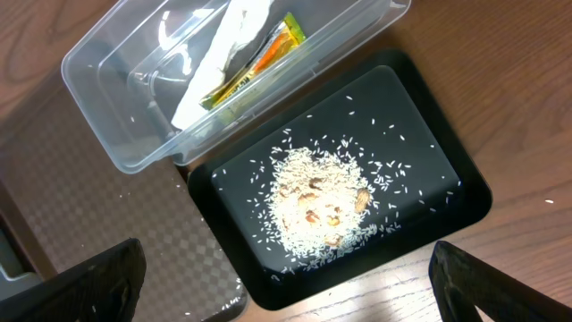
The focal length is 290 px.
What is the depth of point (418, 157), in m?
0.306
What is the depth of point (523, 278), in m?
0.296
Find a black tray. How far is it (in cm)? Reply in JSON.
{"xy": [380, 90], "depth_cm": 30.6}
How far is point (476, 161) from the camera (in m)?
0.292
